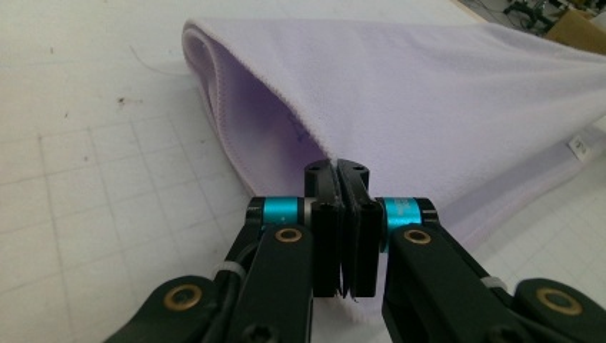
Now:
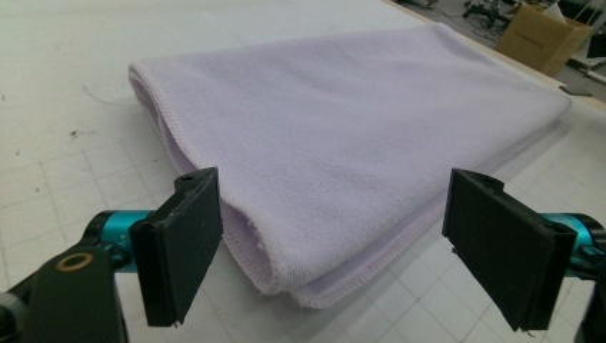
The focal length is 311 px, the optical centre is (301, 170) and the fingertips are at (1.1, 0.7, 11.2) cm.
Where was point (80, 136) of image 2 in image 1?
[128, 104]
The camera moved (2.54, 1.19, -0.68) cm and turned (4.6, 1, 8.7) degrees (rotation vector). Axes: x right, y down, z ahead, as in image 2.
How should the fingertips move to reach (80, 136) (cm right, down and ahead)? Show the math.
In image 1: (128, 104)
Lens distortion: small
Without the rotation = (128, 104) rotated by (-4.6, -1, -8.7) degrees = (117, 156)
Shift in x = 117 − 80 = 37 px
Pixels from centre = 117 − 301 = -184 px
Depth = (focal length × move right − pixels from centre × move ahead) / shift = (311 × 2.54 − (-184) × (-0.68)) / 37 = (789.94 − 125.12) / 37 = 664.82 / 37 = 18.0 cm
Right of the camera ≈ -13.0 cm
Down from the camera ≈ -2.0 cm
Offset = (right, down, depth) − fingertips = (-13.0, -2.0, 18.0) − (1.1, 0.7, 11.2) = (-14.1, -2.7, 6.8) cm
Would the fingertips close on that exact spot? no
